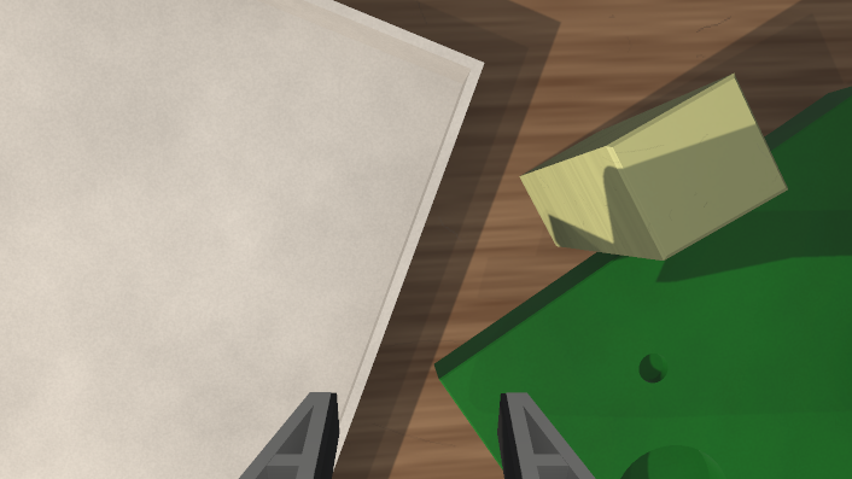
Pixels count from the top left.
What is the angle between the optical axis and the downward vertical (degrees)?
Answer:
roughly 4°
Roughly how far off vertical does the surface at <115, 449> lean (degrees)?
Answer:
roughly 90°
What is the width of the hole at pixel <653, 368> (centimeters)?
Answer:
roughly 0.9cm
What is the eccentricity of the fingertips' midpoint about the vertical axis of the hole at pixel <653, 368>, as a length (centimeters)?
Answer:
roughly 7.0cm
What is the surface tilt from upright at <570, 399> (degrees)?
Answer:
roughly 90°
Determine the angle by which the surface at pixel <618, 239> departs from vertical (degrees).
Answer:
roughly 0°
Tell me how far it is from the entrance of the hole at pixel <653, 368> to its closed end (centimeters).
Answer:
roughly 0.4cm
